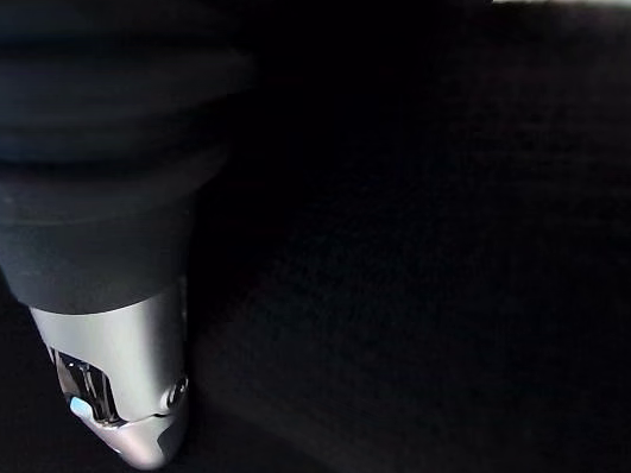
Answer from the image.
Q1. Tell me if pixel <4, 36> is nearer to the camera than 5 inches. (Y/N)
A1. Y.

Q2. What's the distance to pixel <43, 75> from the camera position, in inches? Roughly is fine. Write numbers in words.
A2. Three inches.

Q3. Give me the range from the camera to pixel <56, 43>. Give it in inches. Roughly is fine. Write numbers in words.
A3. Three inches.

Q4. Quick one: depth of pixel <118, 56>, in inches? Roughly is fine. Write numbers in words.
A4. Three inches.

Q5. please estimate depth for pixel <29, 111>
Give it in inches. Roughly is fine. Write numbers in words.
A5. Three inches.

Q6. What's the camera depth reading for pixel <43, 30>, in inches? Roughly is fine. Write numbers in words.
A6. Three inches.

